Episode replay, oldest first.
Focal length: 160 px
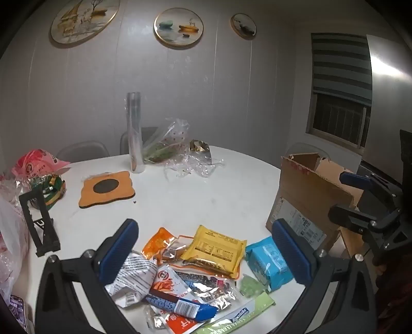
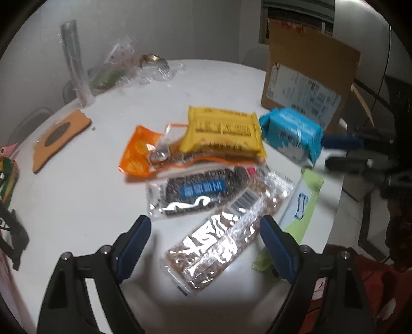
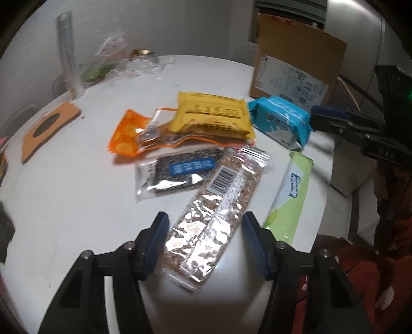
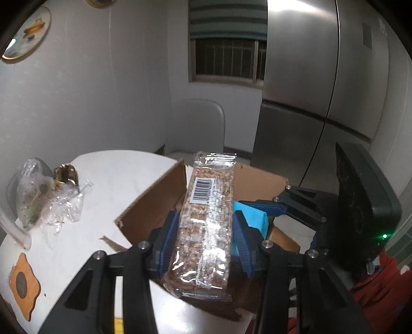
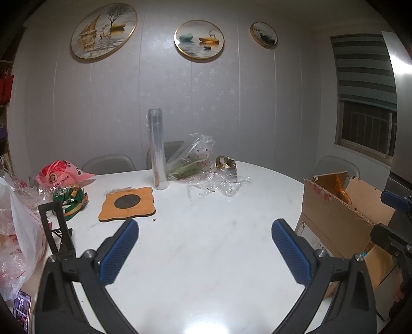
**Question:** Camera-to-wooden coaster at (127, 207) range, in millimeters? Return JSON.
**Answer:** {"result_mm": 450}

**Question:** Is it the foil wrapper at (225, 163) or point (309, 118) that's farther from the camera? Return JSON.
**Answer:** {"result": "point (309, 118)"}

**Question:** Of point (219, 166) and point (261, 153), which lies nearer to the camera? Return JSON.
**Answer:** {"result": "point (219, 166)"}

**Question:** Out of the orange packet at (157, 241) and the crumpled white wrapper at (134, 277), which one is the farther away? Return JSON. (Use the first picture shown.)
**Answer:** {"result": "orange packet"}

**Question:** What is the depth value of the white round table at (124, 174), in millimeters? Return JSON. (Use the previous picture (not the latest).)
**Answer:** {"result_mm": 479}

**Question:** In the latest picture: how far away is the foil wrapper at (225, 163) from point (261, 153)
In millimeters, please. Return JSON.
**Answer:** {"result_mm": 911}

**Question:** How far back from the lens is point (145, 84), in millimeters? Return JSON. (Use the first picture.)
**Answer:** {"result_mm": 954}

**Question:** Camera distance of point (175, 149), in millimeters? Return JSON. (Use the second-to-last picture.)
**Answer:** {"result_mm": 1176}

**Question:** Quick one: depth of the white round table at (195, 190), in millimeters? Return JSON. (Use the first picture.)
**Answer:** {"result_mm": 484}

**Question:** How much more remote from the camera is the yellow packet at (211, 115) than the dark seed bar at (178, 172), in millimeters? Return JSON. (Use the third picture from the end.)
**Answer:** {"result_mm": 25}

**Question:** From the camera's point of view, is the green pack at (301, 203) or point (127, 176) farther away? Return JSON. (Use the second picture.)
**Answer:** {"result": "point (127, 176)"}

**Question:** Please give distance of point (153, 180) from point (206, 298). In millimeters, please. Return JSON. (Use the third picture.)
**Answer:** {"result_mm": 114}

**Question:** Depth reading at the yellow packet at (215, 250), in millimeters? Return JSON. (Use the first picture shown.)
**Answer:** {"result_mm": 249}

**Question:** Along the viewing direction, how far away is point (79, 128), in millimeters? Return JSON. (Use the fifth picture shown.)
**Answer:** {"result_mm": 889}

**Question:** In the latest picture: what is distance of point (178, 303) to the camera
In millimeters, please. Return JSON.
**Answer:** {"result_mm": 195}

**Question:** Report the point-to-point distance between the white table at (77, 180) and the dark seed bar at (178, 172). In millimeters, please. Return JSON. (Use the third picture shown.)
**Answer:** {"result_mm": 130}

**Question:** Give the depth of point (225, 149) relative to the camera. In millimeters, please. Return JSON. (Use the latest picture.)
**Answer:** {"result_mm": 1318}

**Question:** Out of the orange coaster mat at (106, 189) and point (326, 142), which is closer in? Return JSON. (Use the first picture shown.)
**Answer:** {"result": "orange coaster mat at (106, 189)"}

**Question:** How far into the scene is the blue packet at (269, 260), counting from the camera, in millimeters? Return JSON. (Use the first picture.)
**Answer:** {"result_mm": 219}

